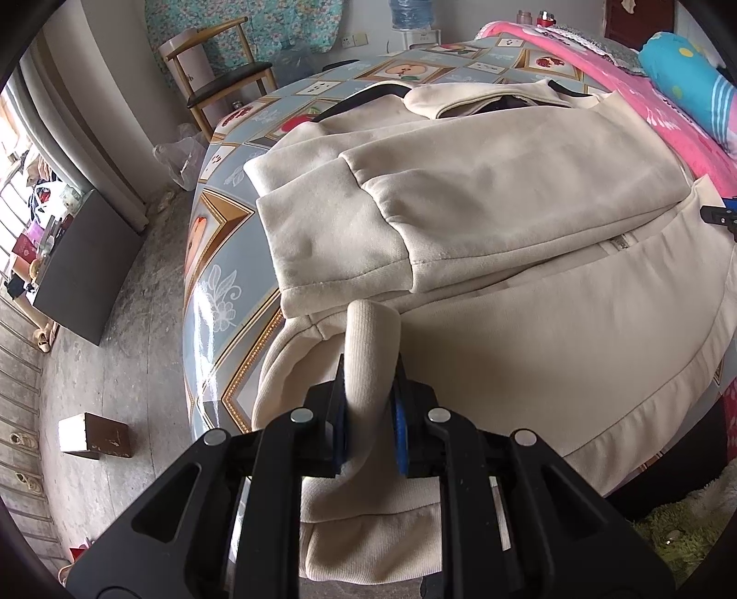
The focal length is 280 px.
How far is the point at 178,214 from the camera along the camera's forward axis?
107.1 centimetres

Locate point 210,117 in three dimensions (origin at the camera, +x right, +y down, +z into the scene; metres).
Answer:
(-0.922, -1.011, 1.207)

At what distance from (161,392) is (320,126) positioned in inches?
34.79

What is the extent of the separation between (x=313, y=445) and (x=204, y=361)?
131 millimetres

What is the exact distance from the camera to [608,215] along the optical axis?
13.4cm

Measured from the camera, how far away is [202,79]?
40.94 inches

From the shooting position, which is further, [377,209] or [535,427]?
[377,209]

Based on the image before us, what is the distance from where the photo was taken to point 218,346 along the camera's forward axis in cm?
16.2

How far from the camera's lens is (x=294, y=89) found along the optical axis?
15.28 inches

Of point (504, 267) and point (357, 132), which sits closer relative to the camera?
point (504, 267)

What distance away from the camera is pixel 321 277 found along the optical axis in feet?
0.433

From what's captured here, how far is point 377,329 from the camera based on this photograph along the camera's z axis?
9.7 centimetres

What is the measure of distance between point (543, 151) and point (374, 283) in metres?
0.195

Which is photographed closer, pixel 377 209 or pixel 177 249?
pixel 377 209

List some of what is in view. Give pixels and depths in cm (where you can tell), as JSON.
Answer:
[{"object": "cream jacket", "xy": [529, 240], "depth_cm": 13.5}, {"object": "fruit-patterned sheet", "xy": [217, 286], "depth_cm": 18.7}, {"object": "dark cabinet", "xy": [87, 267]}, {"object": "wooden chair", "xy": [217, 74], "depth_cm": 115.7}, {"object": "small wooden box", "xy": [95, 435]}]

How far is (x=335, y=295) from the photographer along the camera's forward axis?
12.8 centimetres

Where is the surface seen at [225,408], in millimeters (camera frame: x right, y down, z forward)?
(-86, 68, 141)

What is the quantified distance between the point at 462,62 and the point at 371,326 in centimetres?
53.1
